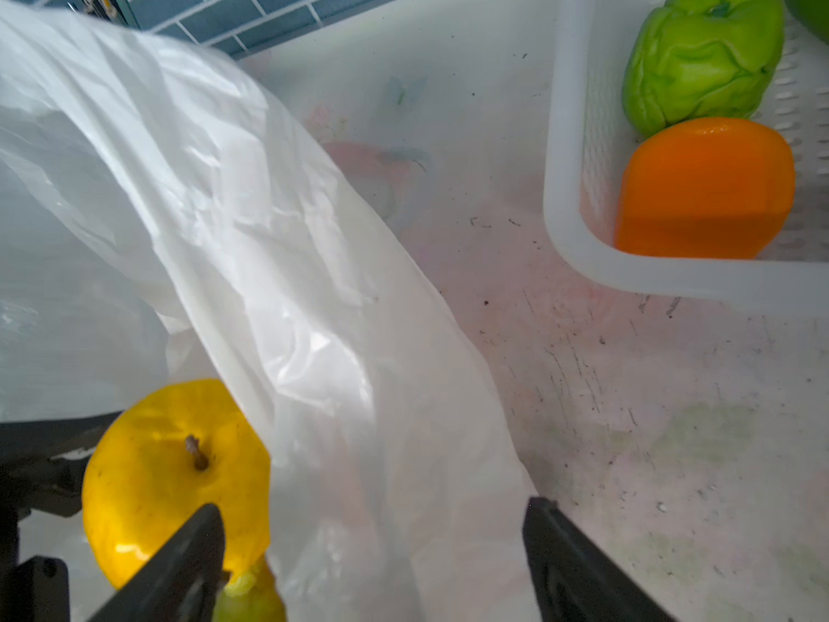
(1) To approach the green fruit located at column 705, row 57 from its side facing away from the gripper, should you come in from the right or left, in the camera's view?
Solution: right
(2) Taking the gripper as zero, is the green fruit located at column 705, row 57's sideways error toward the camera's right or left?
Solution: right
